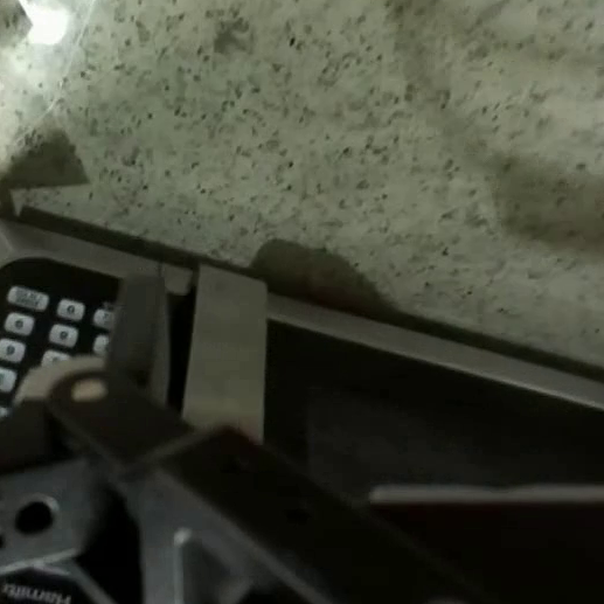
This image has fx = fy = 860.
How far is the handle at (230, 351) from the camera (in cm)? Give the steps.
Physical span ≈ 3.1 cm
Endpoints: (189, 347), (266, 356)
Apparent span = √((266 − 189)² + (356 − 347)²) = 78 px
Distance from the camera = focal length × physical span ÷ apparent span = 860 × 3.1 ÷ 78 = 34.2 cm
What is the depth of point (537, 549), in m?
0.088
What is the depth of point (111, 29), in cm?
37.3
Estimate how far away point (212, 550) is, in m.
0.087
